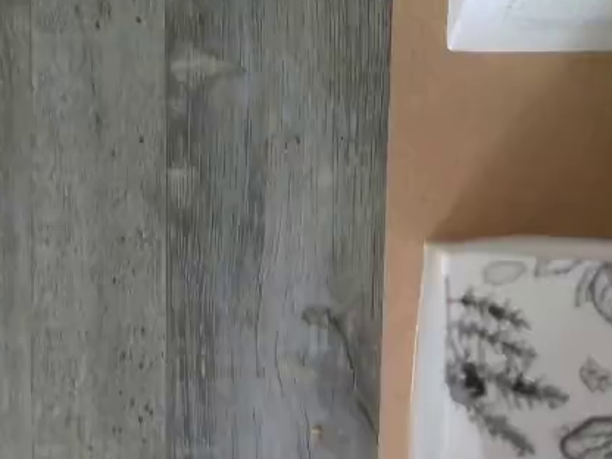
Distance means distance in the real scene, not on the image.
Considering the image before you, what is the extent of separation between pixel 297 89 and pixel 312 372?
12.0cm

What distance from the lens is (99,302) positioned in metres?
0.382

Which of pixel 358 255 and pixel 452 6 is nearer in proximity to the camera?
pixel 452 6

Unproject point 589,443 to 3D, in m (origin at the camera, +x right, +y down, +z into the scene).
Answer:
(0.037, 0.028, 0.112)

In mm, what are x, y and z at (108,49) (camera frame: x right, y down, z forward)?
(-81, -74, 380)

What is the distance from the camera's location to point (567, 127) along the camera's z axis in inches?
11.53

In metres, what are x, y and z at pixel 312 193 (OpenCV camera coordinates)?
(0.003, -0.015, 0.375)

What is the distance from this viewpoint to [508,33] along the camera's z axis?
0.868 ft

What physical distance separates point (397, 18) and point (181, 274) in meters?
0.145

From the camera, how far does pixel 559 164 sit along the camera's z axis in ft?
0.963

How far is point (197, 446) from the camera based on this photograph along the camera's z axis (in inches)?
14.97

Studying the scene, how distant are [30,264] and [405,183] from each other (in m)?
0.172

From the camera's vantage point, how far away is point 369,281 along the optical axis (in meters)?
0.374

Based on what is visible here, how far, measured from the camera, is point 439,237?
29.9 cm

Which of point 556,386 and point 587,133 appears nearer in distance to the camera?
point 556,386

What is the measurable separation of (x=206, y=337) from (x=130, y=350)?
32 mm

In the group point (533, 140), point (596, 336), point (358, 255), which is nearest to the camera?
point (596, 336)

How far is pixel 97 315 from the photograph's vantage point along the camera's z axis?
382 mm

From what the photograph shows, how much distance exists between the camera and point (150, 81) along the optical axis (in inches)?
14.91

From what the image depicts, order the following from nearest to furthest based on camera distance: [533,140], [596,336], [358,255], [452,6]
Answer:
[596,336] → [452,6] → [533,140] → [358,255]

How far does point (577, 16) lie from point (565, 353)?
0.497ft

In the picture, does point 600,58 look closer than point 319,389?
Yes

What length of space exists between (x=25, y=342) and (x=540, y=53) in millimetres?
240
